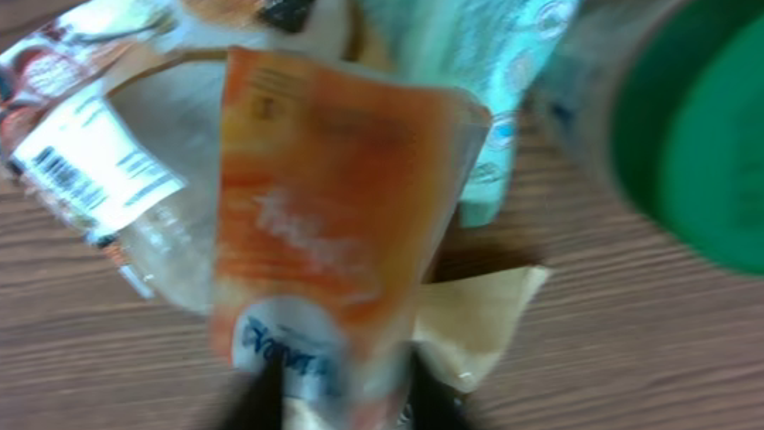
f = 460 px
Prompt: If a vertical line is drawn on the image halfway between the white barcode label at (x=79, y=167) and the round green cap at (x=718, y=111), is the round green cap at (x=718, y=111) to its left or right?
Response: right

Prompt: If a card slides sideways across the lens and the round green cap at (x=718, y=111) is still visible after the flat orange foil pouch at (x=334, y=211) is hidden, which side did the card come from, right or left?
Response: left

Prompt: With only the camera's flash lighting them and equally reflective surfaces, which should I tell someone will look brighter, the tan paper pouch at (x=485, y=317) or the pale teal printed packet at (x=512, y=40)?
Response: the pale teal printed packet

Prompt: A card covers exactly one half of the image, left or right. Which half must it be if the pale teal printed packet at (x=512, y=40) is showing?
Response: left

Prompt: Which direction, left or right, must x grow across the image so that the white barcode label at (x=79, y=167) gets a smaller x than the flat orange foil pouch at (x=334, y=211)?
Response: right

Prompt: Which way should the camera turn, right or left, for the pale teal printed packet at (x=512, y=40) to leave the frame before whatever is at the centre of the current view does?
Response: left

